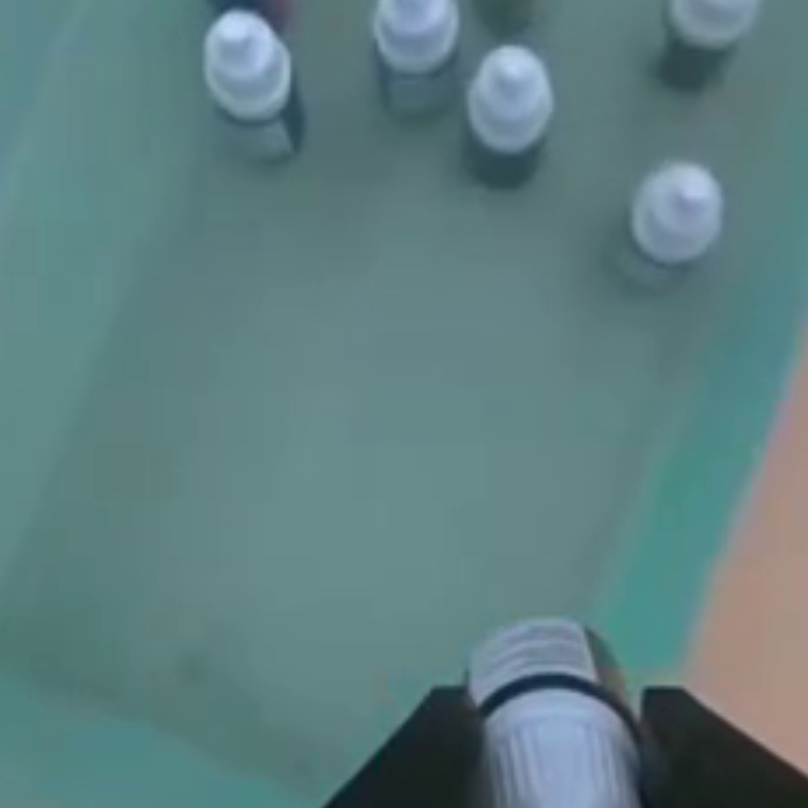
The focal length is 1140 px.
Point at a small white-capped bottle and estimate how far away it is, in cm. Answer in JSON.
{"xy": [676, 222], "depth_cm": 23.2}
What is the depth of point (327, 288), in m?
0.271
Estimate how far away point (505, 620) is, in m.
0.272
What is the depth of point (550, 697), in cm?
11.2
